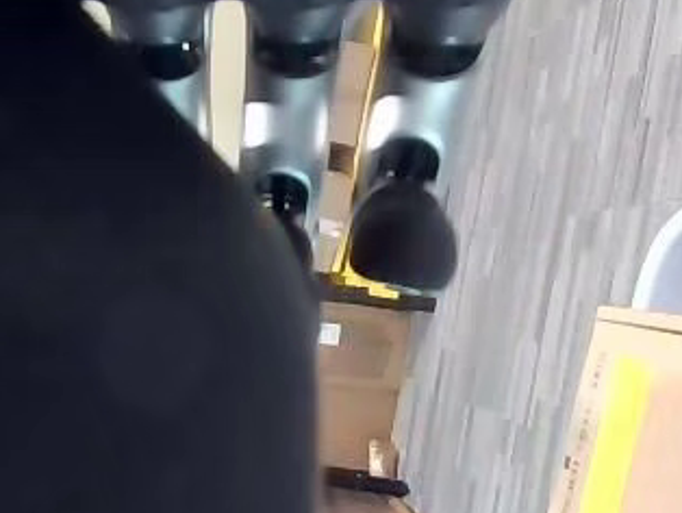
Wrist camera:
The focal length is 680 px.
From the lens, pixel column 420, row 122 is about 6.2 inches away.
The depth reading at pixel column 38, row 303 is 2.3 inches.
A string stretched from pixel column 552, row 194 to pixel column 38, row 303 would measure 62.5 inches.
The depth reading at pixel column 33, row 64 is 2.5 inches.
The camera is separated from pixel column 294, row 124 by 6.0 inches.
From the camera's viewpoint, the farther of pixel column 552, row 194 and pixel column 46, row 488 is pixel column 552, row 194.
